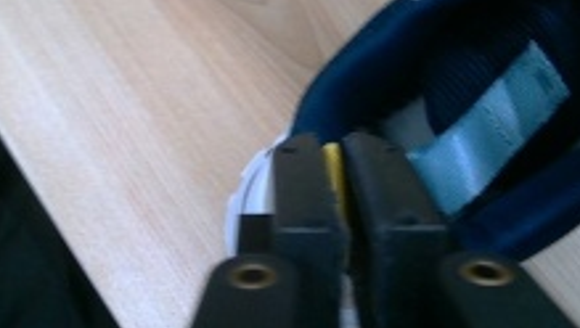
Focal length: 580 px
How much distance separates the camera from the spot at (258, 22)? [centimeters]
23.0 centimeters or so.
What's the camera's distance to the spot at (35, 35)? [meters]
The spot at (35, 35) sits about 0.235 meters away.
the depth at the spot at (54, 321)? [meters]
That's 0.271 meters.
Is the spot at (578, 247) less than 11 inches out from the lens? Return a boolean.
true
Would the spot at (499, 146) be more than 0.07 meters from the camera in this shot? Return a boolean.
true
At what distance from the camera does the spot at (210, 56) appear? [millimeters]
It's roughly 228 millimeters from the lens.
